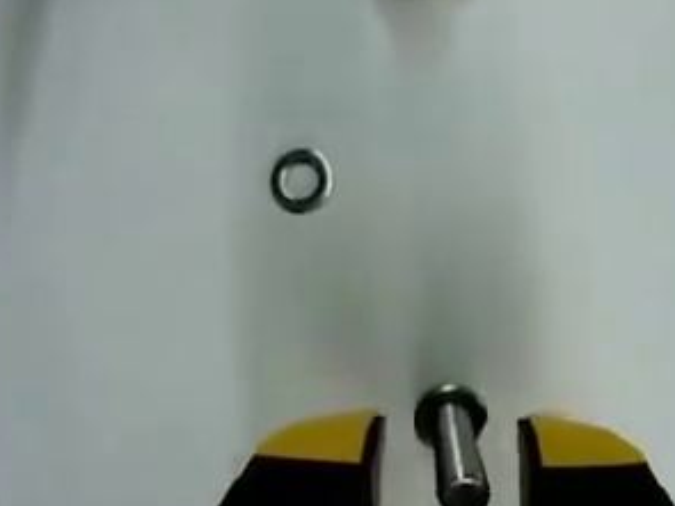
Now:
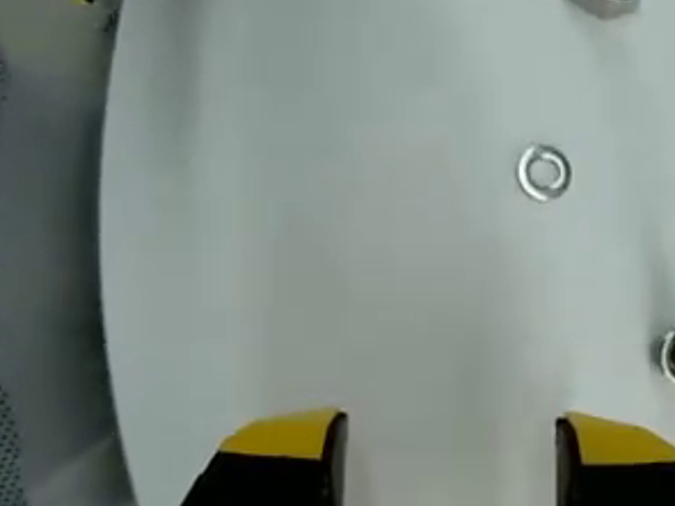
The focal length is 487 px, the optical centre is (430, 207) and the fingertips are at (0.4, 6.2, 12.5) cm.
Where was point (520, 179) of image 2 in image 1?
[271, 186]
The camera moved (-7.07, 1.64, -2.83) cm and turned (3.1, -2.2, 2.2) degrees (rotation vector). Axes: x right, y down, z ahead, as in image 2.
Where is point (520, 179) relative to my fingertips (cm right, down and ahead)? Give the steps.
Same point in image 1: (271, 186)
Lens distortion: small
With the camera's turn undone = (271, 186) rotated by (-3.1, 2.2, -2.2) degrees = (291, 218)
Disparity in x = 291 − 520 = -229 px
Pixels from centre = 291 − 430 = -139 px
Depth = (focal length × move right − pixels from centre × move ahead) ÷ disparity = (487 × (-7.07) − (-139) × (-2.83)) ÷ (-229) = (-3443.09 − 393.37) ÷ (-229) = -3836.46 ÷ (-229) = 16.8 cm
Right of the camera = (x − centre x) × depth ÷ focal length = (520 − 430) × 16.8 ÷ 487 = 3.1 cm
Down from the camera = (y − centre y) × depth ÷ focal length = (179 − 207) × 16.8 ÷ 487 = -1.0 cm
From the fingertips = (right, down, depth) − fingertips = (3.1, -1.0, 16.8) − (0.4, 6.2, 12.5) = (2.7, -7.2, 4.3) cm
Would the fingertips close on that exact spot? no
